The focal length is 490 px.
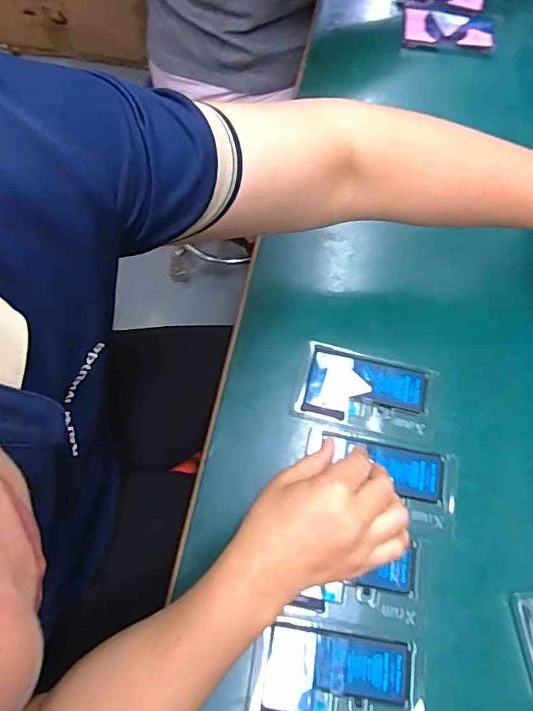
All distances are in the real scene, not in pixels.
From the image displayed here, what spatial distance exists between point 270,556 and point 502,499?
22.4 cm

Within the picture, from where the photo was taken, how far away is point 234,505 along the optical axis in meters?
0.406

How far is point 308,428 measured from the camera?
429mm

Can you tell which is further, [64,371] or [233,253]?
[233,253]

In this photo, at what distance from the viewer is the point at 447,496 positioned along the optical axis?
409 mm

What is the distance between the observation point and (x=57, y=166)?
0.211 m

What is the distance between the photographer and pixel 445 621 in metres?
0.377

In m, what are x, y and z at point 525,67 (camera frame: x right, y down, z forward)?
(0.329, -0.364, 0.619)

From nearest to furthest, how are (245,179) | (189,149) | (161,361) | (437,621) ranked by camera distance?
(189,149) → (245,179) → (437,621) → (161,361)

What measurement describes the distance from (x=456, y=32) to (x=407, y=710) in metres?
0.731

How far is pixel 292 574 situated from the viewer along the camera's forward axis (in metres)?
0.320

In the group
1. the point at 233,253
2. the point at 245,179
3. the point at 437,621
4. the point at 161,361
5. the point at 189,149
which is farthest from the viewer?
the point at 233,253

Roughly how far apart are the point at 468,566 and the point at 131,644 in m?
0.261

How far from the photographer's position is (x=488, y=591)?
38.2 cm

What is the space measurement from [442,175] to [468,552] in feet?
0.963

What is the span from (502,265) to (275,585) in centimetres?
50.4

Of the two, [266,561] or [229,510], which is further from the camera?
[229,510]

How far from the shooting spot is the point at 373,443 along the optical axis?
42.5 cm

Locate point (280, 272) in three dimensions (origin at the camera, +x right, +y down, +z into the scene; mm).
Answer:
(14, -83, 492)

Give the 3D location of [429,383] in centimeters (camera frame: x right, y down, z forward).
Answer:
(14.9, 2.6, 44.7)

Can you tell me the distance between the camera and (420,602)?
379 millimetres

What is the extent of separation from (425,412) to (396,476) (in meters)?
0.064

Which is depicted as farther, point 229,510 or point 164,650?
point 229,510
